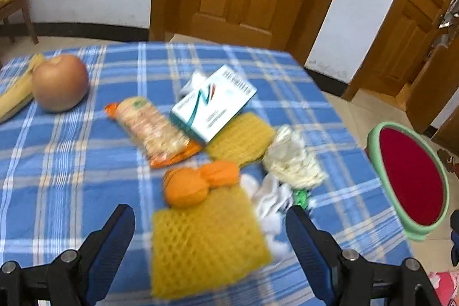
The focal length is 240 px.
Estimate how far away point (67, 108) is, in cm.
23.3
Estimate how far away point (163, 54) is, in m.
0.349
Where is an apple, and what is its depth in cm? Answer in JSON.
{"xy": [60, 87], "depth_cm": 20.8}
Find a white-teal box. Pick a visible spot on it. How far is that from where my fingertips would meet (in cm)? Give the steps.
Where the fingertips would meet: at (211, 207), depth ≈ 13.1 cm
White-teal box: at (213, 108), depth ≈ 23.2 cm
Ahead = object depth - fingertip depth = 23.2 - 13.1 = 10.1 cm
Right of the fingertips ≈ 0.2 cm
Down from the fingertips ≈ -7.1 cm
Distance = sqrt(ahead^2 + right^2 + down^2) = sqrt(10.1^2 + 0.2^2 + (-7.1)^2) = 12.3 cm
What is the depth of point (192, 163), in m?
0.231
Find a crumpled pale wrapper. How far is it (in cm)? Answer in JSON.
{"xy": [294, 158], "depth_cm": 20.6}
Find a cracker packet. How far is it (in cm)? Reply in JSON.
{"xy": [152, 129], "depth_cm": 22.4}
